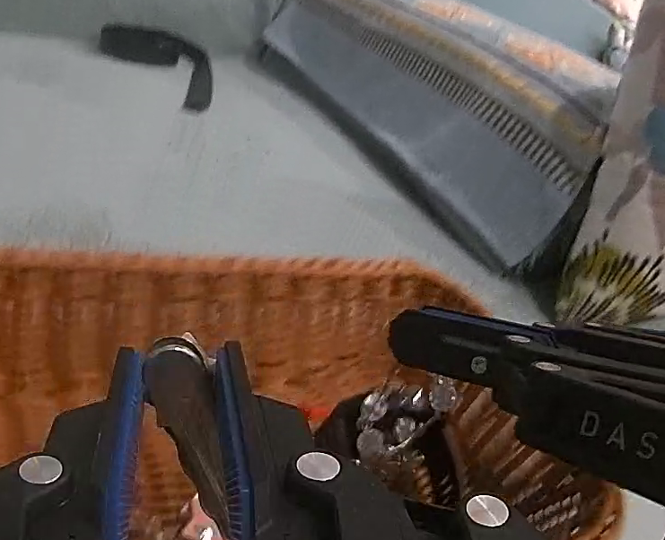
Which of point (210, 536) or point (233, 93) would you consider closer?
point (210, 536)

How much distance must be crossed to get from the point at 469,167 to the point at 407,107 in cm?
14.7

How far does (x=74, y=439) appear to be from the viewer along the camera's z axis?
8.1cm

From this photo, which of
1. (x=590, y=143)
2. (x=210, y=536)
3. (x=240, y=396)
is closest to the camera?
(x=240, y=396)

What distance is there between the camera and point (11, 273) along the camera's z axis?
200 mm

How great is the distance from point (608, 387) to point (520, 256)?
1.512ft

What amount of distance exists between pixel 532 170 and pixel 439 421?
1.292 ft

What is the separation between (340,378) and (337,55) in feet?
2.225

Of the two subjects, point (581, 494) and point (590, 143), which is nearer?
point (581, 494)

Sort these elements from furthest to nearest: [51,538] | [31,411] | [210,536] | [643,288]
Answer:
[643,288] → [31,411] → [210,536] → [51,538]

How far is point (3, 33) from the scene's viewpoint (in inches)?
29.42

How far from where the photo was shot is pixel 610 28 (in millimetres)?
1591

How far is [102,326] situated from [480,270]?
407mm

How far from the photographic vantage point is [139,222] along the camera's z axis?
37.9 cm

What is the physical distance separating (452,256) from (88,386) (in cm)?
39.7

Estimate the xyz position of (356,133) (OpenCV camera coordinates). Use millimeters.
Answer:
(39, -192, 774)

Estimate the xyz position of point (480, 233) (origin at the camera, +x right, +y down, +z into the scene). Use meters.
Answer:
(0.159, -0.036, 0.574)

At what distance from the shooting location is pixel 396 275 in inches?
12.04

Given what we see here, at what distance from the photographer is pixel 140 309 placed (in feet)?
0.767

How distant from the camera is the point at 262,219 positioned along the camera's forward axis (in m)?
0.449

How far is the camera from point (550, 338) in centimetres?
17.9

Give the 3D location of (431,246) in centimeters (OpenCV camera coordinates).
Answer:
(9.8, -2.2, 54.1)

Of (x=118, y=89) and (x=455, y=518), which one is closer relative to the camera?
(x=455, y=518)
